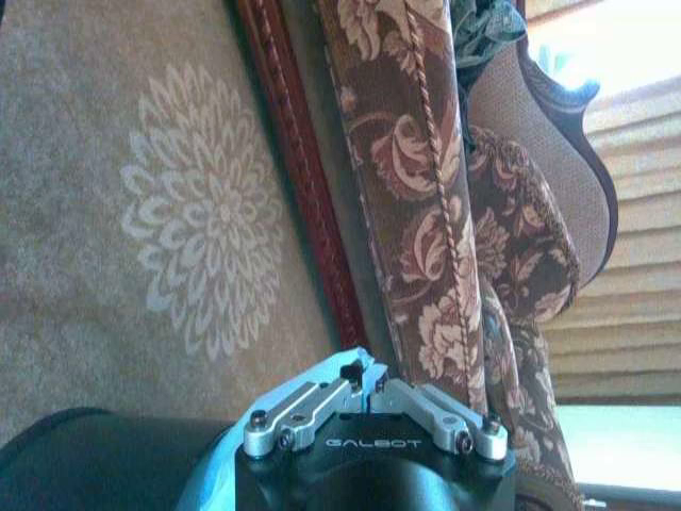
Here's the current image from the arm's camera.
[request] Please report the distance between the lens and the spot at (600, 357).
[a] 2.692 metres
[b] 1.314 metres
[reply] a
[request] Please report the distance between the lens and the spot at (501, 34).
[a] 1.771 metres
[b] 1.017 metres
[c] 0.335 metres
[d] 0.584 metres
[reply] b
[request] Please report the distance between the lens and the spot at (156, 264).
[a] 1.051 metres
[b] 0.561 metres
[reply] b
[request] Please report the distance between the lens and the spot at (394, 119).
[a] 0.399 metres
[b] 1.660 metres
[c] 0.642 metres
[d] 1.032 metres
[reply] c
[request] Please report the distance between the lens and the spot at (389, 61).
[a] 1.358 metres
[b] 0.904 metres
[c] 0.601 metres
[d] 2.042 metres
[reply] c
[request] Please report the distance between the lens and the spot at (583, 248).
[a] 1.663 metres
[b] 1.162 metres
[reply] a
